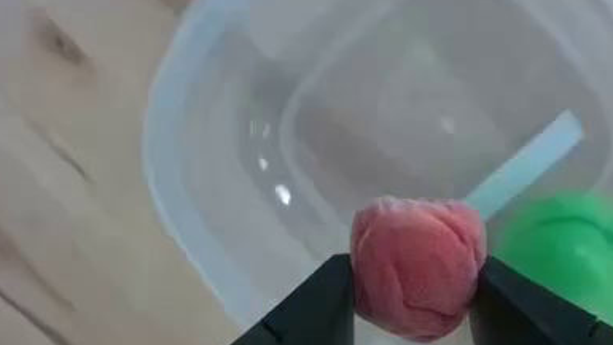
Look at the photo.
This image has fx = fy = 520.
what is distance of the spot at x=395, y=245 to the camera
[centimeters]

9.5 centimeters

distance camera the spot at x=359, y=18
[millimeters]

193 millimeters

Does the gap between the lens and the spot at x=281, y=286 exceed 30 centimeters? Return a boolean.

False

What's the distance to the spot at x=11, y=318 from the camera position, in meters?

0.214 meters

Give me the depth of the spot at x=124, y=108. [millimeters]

202 millimeters

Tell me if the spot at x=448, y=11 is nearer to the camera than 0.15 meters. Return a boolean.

False

